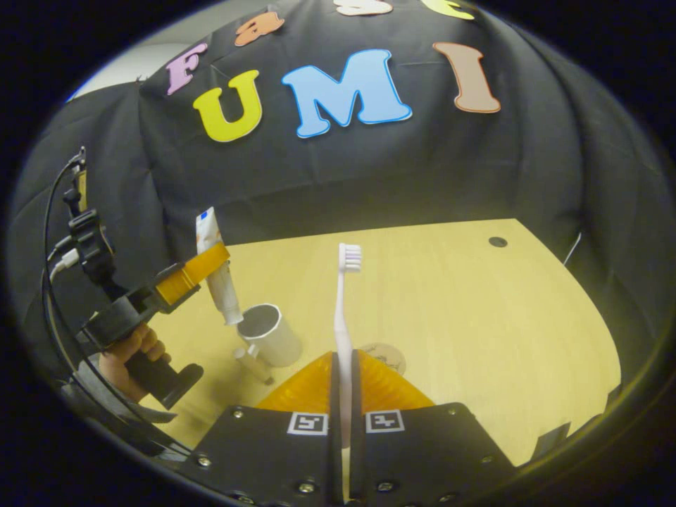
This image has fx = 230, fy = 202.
Question: Estimate depth: the surface at (236,165).
Answer: 715 mm or so.

Question: Who's farther from the camera here, the surface at (324,314) or the surface at (379,237)?
Answer: Farther: the surface at (379,237)

Question: If I'm looking through this camera, how far away is the surface at (301,293)?
Answer: It's roughly 450 mm from the lens.

Question: Checking: how far is the surface at (315,148) from my camera right now?
Answer: The depth is 625 mm.

Question: From the viewpoint of this shot, is the surface at (376,229) under 530 mm away? Answer yes or no.
Answer: no

Question: Measure how far the surface at (379,237) and the surface at (236,165) are from each other.
Answer: Roughly 595 mm in a straight line.

Question: Compute the depth of the surface at (237,181) in camera coordinates.
Answer: I'd estimate 750 mm.

